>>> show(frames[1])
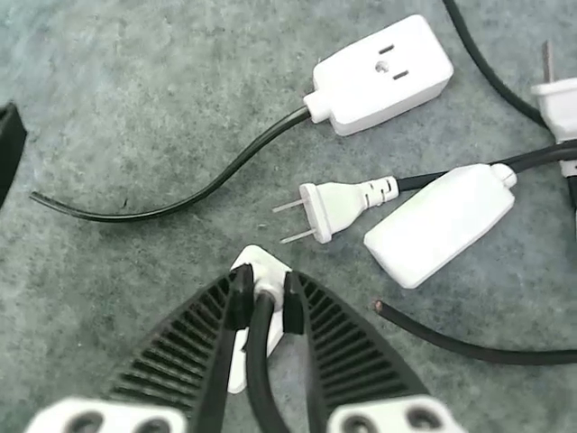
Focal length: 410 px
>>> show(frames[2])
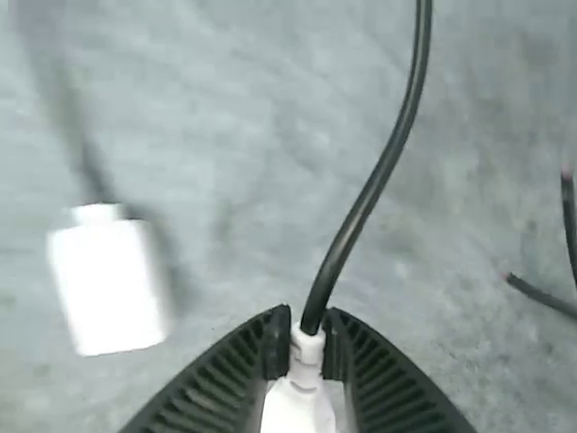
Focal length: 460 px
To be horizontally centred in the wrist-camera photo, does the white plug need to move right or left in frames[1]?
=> left
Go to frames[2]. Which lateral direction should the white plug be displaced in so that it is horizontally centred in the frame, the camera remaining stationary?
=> right
